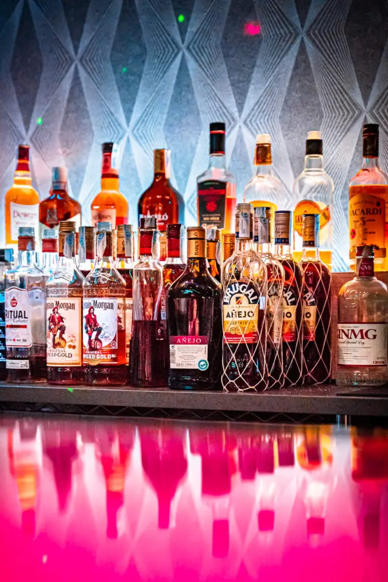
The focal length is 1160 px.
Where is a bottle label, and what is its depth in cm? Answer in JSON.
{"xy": [101, 330], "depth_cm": 186.4}
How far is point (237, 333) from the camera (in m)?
1.805
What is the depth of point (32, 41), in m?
2.373
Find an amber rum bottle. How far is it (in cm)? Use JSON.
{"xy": [315, 306], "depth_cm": 192.8}
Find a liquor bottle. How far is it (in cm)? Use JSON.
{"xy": [244, 312], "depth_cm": 180.4}
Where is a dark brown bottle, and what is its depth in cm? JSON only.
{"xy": [195, 321], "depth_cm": 182.6}
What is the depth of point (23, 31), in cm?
237.9
